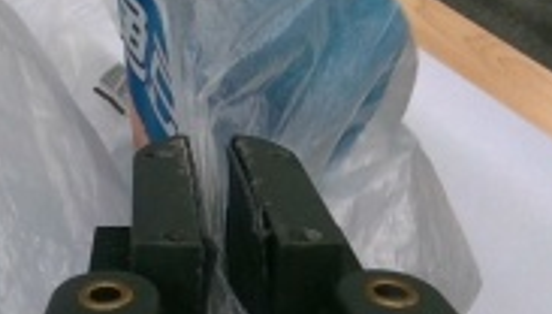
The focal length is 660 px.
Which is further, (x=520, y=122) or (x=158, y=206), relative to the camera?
(x=520, y=122)

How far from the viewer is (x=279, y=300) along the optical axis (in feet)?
0.263

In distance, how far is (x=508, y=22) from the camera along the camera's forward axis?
1.555 m

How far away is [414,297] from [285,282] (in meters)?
0.015

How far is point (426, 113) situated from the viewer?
469 mm

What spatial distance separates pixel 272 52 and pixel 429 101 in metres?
0.343

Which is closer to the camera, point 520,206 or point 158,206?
point 158,206

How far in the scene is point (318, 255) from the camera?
0.080 m

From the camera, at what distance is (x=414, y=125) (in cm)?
46.2

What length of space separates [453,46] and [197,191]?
47.5cm

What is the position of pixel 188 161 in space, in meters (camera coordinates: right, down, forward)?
(-0.014, 0.001, 0.103)

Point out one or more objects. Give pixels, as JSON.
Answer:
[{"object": "blue packet", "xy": [288, 4]}]

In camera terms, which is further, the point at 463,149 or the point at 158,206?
the point at 463,149

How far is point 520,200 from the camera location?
436mm

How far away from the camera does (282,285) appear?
0.262ft

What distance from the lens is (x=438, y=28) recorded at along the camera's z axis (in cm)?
54.7

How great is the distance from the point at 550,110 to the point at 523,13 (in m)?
1.160

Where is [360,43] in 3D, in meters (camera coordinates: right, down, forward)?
(0.018, -0.025, 0.153)
